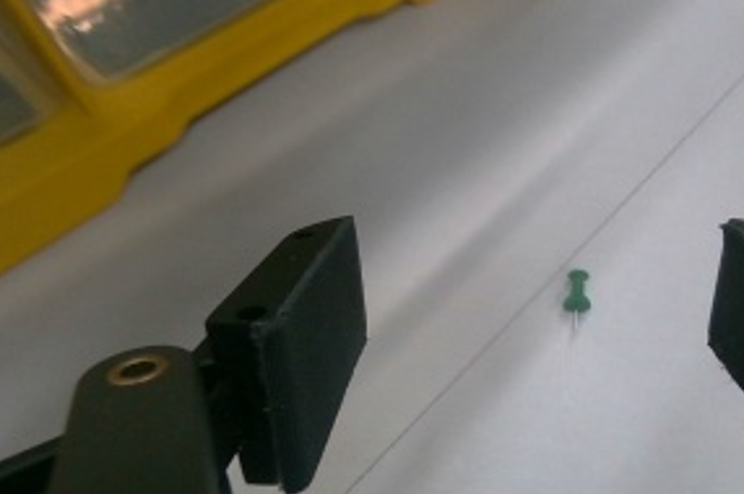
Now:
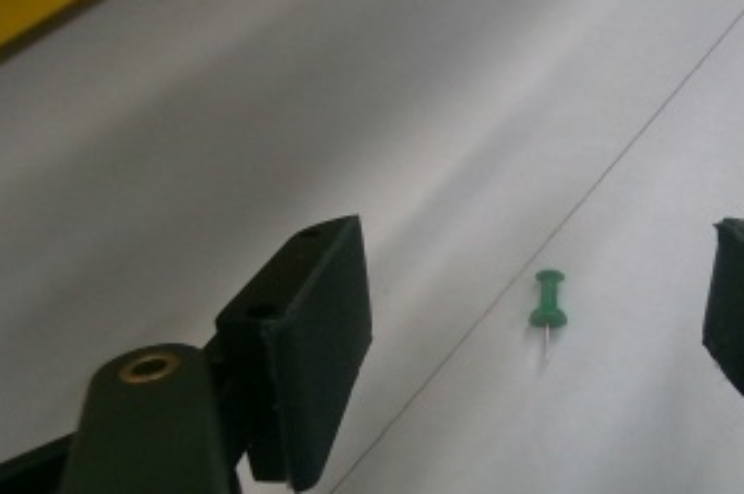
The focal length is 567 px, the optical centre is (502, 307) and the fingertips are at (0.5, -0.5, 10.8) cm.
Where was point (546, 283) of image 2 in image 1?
[575, 280]
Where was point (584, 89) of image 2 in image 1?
[603, 147]
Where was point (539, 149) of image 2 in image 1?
[570, 188]
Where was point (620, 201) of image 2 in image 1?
[631, 227]
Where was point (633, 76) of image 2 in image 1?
[641, 138]
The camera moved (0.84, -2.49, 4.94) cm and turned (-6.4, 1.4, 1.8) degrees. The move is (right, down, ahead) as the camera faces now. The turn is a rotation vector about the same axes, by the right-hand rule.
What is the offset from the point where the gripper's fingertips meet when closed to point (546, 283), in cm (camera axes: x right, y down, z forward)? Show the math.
Same point in image 1: (575, 280)
Lens distortion: small
Corrected for the turn = (575, 280) rotated by (6.4, -1.4, -1.8) degrees = (560, 214)
Parallax in y = 214 − 283 = -69 px
Pixels from centre = 214 − 307 = -93 px
Depth = (focal length × move down − pixels from centre × move ahead) / parallax = (567 × (-2.49) − (-93) × 4.94) / (-69) = (-1411.83 − (-459.42)) / (-69) = -952.41 / (-69) = 13.8 cm
Right of the camera = (x − centre x) × depth / focal length = (546 − 502) × 13.8 / 567 = 1.1 cm
Down from the camera = (y − centre y) × depth / focal length = (283 − 307) × 13.8 / 567 = -0.6 cm
From the fingertips = (right, down, depth) − fingertips = (1.1, -0.6, 13.8) − (0.5, -0.5, 10.8) = (0.6, -0.1, 3.0) cm
Would the fingertips close on that exact spot? no
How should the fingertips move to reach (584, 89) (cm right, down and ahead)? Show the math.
Same point in image 1: (603, 147)
Lens distortion: small
Corrected for the turn = (603, 147) rotated by (6.4, -1.4, -1.8) degrees = (586, 74)
Parallax in y = 74 − 89 = -15 px
Pixels from centre = 74 − 307 = -233 px
Depth = (focal length × move down − pixels from centre × move ahead) / parallax = (567 × (-2.49) − (-233) × 4.94) / (-15) = (-1411.83 − (-1151.02)) / (-15) = -260.81 / (-15) = 17.4 cm
Right of the camera = (x − centre x) × depth / focal length = (584 − 502) × 17.4 / 567 = 2.5 cm
Down from the camera = (y − centre y) × depth / focal length = (89 − 307) × 17.4 / 567 = -6.7 cm
From the fingertips = (right, down, depth) − fingertips = (2.5, -6.7, 17.4) − (0.5, -0.5, 10.8) = (2.0, -6.2, 6.6) cm
Would the fingertips close on that exact spot? no
